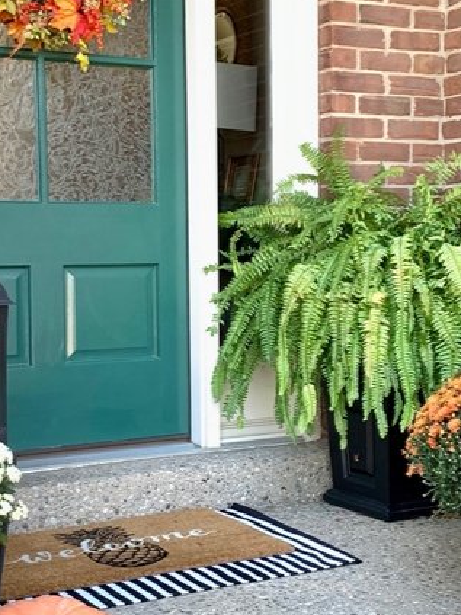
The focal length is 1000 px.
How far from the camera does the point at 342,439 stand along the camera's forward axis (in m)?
2.96

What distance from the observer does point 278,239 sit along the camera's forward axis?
3.07 metres

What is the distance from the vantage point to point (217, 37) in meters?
3.31

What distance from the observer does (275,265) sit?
2.92m

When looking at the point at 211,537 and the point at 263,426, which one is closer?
the point at 211,537

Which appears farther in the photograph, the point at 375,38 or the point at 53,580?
the point at 375,38

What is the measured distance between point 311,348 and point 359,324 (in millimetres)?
154

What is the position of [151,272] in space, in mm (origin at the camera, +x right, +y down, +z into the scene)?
(-249, -110, 3170)

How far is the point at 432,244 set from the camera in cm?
283

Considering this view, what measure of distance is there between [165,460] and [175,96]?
115 centimetres

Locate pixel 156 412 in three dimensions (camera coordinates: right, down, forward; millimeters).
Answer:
(-236, 333, 3179)

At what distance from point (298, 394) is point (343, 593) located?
702mm

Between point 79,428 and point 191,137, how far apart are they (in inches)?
38.7

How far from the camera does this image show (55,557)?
249 cm

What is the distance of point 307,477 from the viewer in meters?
3.10

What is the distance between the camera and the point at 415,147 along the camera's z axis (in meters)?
3.46

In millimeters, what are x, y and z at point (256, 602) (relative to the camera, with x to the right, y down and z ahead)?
(58, 656, 2228)

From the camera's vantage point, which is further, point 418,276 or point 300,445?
point 300,445

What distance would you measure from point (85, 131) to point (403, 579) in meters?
1.61

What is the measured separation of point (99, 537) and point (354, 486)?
0.79 meters

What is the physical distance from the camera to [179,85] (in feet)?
10.5
